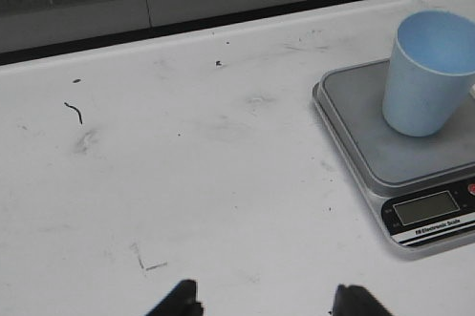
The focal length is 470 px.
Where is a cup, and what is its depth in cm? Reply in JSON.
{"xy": [442, 52], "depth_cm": 39.5}
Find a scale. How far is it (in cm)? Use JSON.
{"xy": [441, 191], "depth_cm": 40.6}
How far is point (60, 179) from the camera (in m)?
0.416
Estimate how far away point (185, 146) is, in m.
0.444
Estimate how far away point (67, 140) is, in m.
0.440
